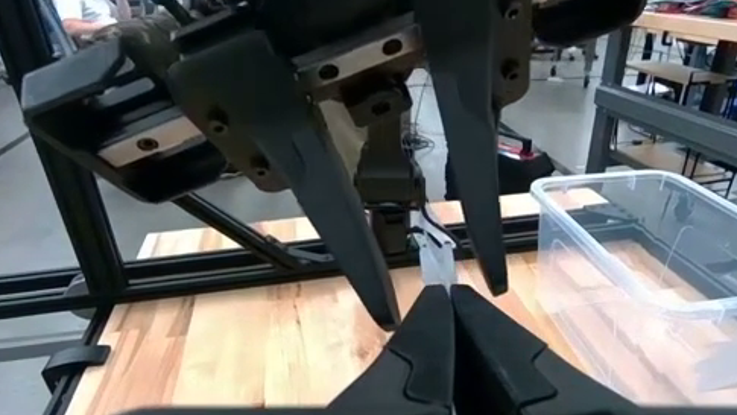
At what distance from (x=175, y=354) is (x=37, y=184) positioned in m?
3.532

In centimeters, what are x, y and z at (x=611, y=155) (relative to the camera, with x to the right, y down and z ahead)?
(109.5, -23.3, 216.7)

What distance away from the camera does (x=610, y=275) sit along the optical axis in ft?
1.311

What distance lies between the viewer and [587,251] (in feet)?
1.428

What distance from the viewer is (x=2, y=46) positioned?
0.507 metres

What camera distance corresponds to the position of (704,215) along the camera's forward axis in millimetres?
528

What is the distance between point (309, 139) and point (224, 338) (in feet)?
1.600

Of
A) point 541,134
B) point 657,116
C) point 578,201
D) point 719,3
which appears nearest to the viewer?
point 578,201

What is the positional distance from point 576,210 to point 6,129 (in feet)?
17.282

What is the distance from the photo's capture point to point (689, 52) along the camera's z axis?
6.740ft

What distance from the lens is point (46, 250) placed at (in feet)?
8.663

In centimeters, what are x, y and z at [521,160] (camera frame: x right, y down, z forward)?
(70.0, -21.4, 222.3)

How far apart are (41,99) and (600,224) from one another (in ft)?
2.128

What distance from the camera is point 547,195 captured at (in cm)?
57.9

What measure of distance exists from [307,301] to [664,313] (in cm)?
40.5

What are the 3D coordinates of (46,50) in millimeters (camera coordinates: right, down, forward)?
(-320, -155, 518)

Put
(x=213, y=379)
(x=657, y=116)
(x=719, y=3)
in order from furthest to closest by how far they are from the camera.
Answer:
(x=657, y=116) → (x=719, y=3) → (x=213, y=379)

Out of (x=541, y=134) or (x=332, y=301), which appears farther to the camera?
(x=541, y=134)

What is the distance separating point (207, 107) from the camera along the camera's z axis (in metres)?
0.137

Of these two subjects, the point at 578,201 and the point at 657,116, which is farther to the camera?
the point at 657,116

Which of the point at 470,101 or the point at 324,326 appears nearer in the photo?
the point at 470,101

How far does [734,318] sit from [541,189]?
23.7 centimetres

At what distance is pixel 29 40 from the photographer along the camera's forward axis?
0.509 meters
